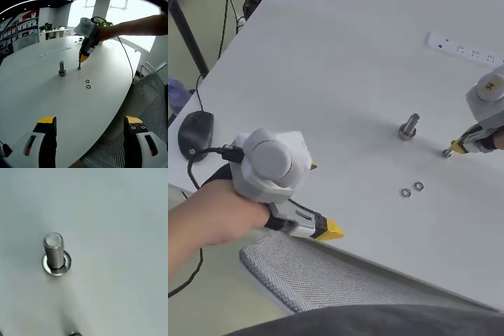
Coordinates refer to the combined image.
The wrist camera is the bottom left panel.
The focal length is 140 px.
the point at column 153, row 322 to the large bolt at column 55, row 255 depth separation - 30mm
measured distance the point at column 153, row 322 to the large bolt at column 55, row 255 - 162mm
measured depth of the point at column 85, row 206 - 246mm
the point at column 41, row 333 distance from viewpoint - 145mm
